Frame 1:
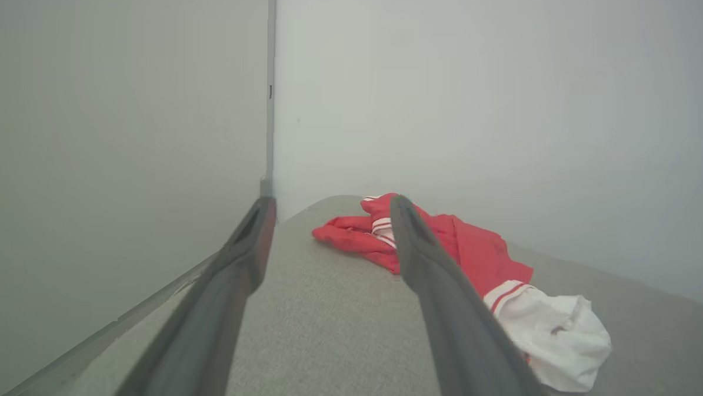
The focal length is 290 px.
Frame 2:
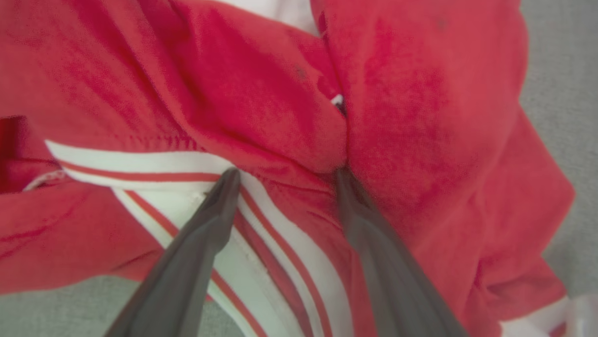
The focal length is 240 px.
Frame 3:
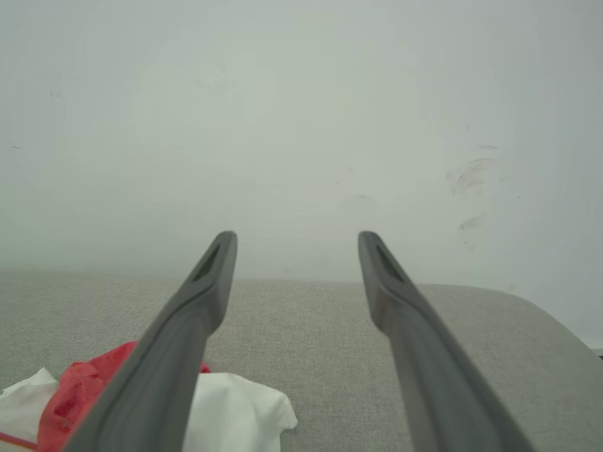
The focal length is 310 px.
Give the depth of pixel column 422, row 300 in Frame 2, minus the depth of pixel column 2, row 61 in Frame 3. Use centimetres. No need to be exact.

-43 centimeters

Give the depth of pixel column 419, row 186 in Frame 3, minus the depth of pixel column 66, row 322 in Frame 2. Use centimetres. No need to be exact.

45 centimeters

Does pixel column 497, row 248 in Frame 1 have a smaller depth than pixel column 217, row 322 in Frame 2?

no

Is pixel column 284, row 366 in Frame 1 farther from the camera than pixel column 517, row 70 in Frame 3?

no

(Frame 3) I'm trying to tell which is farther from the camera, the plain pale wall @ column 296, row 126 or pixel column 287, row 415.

the plain pale wall @ column 296, row 126

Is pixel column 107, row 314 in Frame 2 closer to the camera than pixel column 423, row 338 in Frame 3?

no

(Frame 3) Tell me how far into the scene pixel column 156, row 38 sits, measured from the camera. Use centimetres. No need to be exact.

around 48 centimeters

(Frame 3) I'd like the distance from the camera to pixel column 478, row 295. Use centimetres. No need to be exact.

around 41 centimeters

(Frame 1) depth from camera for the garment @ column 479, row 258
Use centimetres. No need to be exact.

around 34 centimeters

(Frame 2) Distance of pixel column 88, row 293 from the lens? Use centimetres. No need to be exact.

around 10 centimeters

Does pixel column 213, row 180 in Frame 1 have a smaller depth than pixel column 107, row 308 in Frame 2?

no

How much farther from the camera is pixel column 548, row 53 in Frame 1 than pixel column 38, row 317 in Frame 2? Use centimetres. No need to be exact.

43 centimeters

